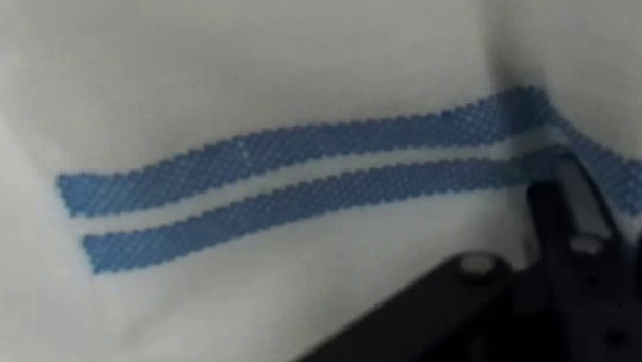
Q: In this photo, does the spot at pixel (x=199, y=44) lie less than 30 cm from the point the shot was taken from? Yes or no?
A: Yes
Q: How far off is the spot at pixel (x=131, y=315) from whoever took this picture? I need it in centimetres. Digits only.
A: 20.0
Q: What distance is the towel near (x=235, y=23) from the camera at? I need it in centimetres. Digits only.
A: 17.2
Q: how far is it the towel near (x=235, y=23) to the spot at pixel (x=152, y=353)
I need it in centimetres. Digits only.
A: 8.4
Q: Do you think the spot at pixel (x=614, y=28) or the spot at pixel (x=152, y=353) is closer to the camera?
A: spot at pixel (x=614, y=28)
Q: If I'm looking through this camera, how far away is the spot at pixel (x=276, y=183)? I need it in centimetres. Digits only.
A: 18.7
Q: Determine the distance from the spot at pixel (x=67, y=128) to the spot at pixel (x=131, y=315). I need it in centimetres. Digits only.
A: 4.8
